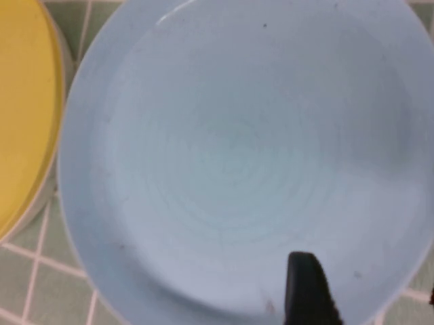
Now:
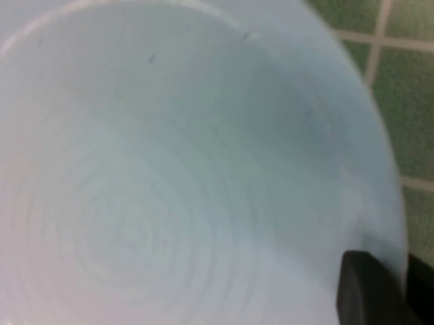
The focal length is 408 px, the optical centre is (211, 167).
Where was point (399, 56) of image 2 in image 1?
out of view
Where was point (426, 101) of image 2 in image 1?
out of view
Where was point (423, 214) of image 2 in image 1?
out of view
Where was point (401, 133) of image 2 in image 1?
out of view
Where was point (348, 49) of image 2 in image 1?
[412, 13]
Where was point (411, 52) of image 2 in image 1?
out of view
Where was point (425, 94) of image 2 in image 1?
out of view
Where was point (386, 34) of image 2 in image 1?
out of view
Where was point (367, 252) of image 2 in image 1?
on the gripper
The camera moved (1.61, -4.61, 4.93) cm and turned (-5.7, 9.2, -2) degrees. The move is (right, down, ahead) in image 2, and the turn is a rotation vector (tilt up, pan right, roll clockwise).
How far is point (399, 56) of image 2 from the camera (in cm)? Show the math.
Same point in image 1: out of view, so can't triangulate
Depth: about 14.1 cm
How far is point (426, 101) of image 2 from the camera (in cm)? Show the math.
Same point in image 1: out of view, so can't triangulate
Depth: about 13.9 cm
